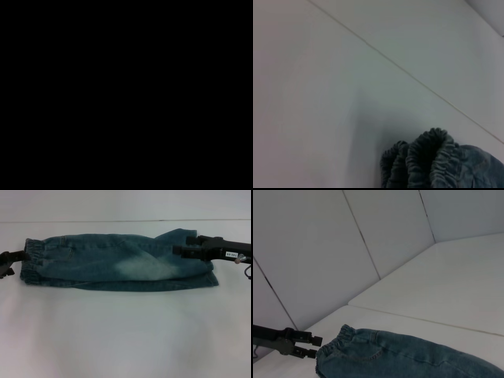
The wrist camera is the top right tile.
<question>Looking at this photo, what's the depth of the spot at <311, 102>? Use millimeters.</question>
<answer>231 millimeters.</answer>
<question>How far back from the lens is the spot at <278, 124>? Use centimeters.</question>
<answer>20.0 centimeters.</answer>
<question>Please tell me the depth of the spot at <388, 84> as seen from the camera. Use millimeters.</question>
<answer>322 millimeters.</answer>
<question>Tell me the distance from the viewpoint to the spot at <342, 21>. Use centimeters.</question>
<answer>33.0 centimeters.</answer>
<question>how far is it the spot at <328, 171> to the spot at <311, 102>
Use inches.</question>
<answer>2.6 inches.</answer>
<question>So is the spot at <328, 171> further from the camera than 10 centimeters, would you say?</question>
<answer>Yes.</answer>
